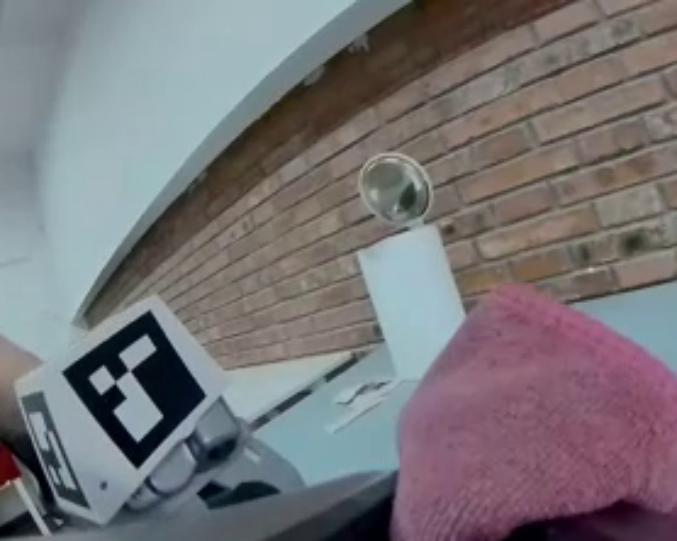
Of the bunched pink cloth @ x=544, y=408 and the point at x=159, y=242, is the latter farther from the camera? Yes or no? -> yes
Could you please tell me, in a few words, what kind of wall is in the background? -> A brick wall.
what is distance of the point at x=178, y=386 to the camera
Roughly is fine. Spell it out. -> seven inches
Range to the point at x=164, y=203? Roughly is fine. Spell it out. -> fifty-five inches
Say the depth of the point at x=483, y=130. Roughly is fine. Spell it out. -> twenty-five inches
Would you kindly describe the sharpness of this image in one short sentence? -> The image is somewhat soft and lacks fine detail.
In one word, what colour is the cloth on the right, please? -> Pink
